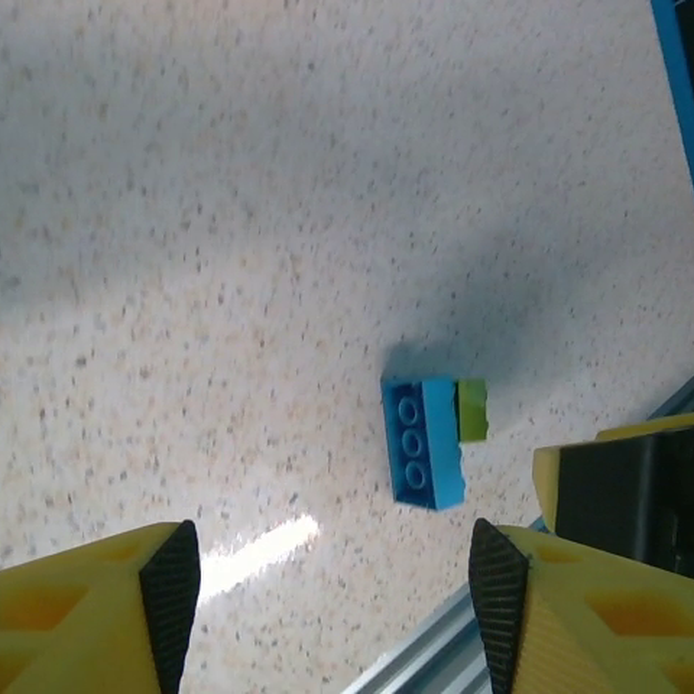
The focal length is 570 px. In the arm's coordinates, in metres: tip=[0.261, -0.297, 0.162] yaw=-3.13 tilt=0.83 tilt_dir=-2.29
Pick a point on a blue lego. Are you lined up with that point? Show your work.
Blue lego: at (420, 408)
Spot straight below the gripper: (107, 471)
Error right in the image: about 0.137 m
Error up in the image: about 0.025 m
Image right, in the arm's axes = (cos(yaw), sin(yaw)) = (cos(-3.13), sin(-3.13)) = (-1.000, -0.012)
Image up, in the arm's axes = (-sin(yaw), cos(yaw)) = (0.012, -1.000)
Move = error right * image right + error up * image up = 0.137 * (-1.000, -0.012) + 0.025 * (0.012, -1.000) = (-0.137, -0.027) m
Goal = tip + move = (0.261, -0.297) + (-0.137, -0.027) = (0.124, -0.324) m
Length of the move = sqrt((-0.137)^2 + (-0.027)^2) = 0.140 m
Lined up (within 0.02 m)? 0.140 >= 0.02, so no
